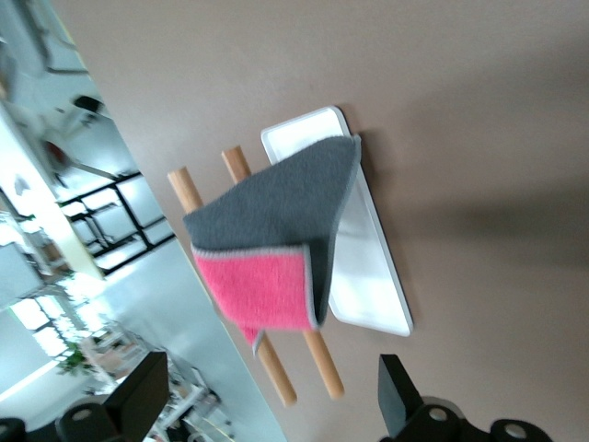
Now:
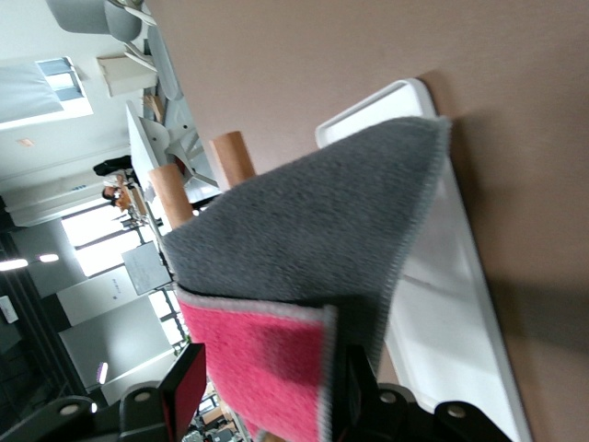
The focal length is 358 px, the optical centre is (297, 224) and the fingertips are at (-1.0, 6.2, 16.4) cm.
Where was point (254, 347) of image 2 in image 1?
[259, 276]
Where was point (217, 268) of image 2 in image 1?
[232, 232]
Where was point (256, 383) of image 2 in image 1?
[262, 298]
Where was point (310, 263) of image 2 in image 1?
[290, 222]
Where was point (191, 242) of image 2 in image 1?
[213, 218]
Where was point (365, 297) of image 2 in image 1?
[321, 237]
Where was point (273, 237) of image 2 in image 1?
[270, 209]
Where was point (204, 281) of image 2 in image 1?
[221, 241]
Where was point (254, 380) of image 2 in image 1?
[261, 297]
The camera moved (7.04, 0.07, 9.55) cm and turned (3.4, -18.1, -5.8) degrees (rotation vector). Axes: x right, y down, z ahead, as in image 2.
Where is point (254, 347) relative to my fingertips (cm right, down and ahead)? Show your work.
Same point in image 1: (259, 276)
Lens distortion: small
With the camera's turn undone = (259, 276) rotated by (-3.4, 18.1, 5.8) degrees = (367, 301)
Parallax in x = 367 - 254 = 113 px
Pixels from centre = 367 - 297 = 70 px
Depth = (focal length × move right - pixels from centre × move ahead) / parallax = (358 × 7.04 - 70 × 9.55) / 113 = (2520.32 - 668.5) / 113 = 1851.82 / 113 = 16.4 cm
Right of the camera = (x - centre x) × depth / focal length = (254 - 297) × 16.4 / 358 = -2.0 cm
Down from the camera = (y - centre y) × depth / focal length = (347 - 224) × 16.4 / 358 = 5.6 cm
Offset = (right, down, depth) - fingertips = (-2.0, 5.6, 16.4) - (-1.0, 6.2, 16.4) = (-1.0, -0.6, 0.0) cm
Between the fingers? yes
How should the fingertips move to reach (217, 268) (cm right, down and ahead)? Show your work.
Same point in image 1: (232, 232)
Lens distortion: small
With the camera's turn undone = (232, 232) rotated by (-3.4, 18.1, 5.8) degrees = (344, 252)
Parallax in x = 344 - 217 = 127 px
Pixels from centre = 344 - 297 = 47 px
Depth = (focal length × move right - pixels from centre × move ahead) / parallax = (358 × 7.04 - 47 × 9.55) / 127 = (2520.32 - 448.85) / 127 = 2071.47 / 127 = 16.3 cm
Right of the camera = (x - centre x) × depth / focal length = (217 - 297) × 16.3 / 358 = -3.6 cm
Down from the camera = (y - centre y) × depth / focal length = (268 - 224) × 16.3 / 358 = 2.0 cm
Offset = (right, down, depth) - fingertips = (-3.6, 2.0, 16.3) - (-1.0, 6.2, 16.4) = (-2.6, -4.2, -0.1) cm
Between the fingers? no
